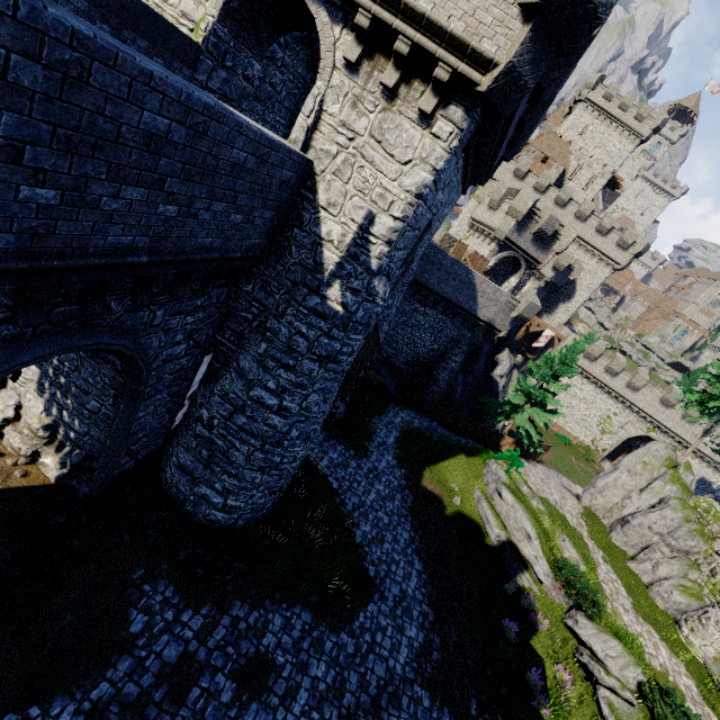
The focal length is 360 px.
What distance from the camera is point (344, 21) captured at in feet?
25.6

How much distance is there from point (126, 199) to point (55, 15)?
6.59 feet

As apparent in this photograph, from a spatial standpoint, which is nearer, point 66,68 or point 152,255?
point 66,68

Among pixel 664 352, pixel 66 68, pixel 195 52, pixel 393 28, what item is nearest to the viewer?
pixel 66 68

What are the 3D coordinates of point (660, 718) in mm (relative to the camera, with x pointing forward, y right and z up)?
(12672, 10593, -12612)

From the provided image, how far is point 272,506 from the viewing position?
43.4ft

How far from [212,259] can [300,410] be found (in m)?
5.00

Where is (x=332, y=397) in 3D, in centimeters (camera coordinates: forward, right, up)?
(1136, -87, -119)

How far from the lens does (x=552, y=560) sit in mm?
17250

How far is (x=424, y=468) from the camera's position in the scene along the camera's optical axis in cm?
2162

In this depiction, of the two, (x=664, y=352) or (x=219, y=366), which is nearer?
(x=219, y=366)

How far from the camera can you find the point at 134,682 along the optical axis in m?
8.12

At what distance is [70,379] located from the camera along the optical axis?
966cm

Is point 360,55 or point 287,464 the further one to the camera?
point 287,464

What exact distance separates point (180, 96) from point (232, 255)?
142 inches

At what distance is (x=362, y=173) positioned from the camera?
8609mm

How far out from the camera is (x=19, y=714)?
6965 millimetres

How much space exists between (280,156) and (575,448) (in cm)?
4974

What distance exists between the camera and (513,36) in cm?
679

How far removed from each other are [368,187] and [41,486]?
12.4 m

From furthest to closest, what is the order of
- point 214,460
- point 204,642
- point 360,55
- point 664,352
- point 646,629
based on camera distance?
point 664,352 → point 646,629 → point 214,460 → point 204,642 → point 360,55

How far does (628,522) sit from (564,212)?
36.7 meters

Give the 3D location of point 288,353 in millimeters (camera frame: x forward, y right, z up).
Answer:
(10141, -2012, 174)
